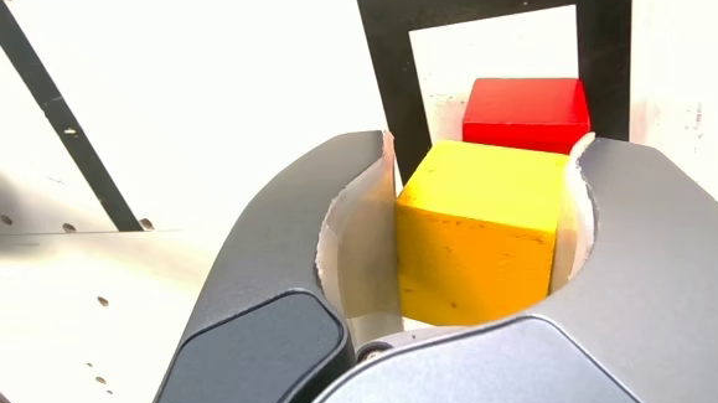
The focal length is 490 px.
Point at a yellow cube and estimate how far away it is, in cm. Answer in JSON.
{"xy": [478, 206], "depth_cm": 11.6}
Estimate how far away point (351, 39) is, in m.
0.20
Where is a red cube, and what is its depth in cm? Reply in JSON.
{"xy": [541, 115], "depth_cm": 15.8}
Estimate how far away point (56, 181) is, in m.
0.29
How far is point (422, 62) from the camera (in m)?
0.20
